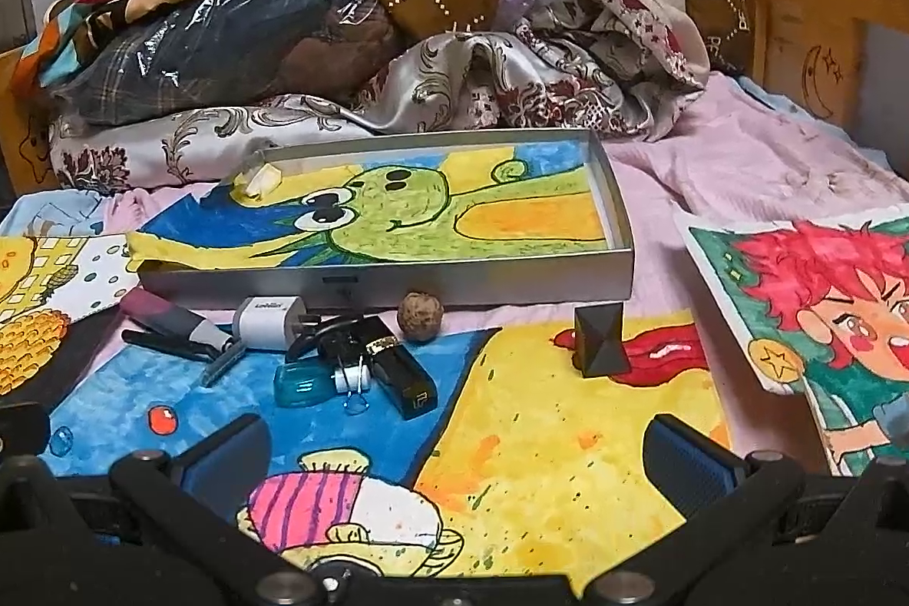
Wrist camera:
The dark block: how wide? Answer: Close to 2.7 centimetres.
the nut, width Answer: Somewhere near 2.7 centimetres.
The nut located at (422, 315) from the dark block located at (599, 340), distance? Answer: The distance is about 10.2 centimetres.
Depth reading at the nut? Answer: Somewhere near 33.2 centimetres.
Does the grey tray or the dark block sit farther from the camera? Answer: The grey tray, by depth.
